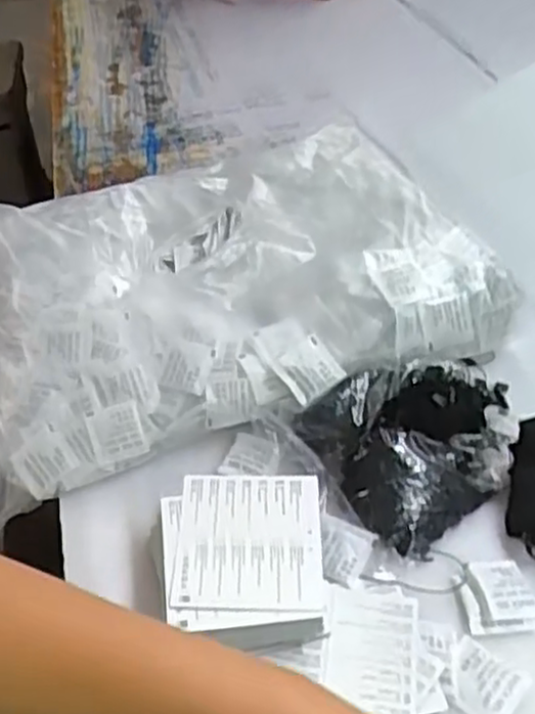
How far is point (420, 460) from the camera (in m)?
0.504
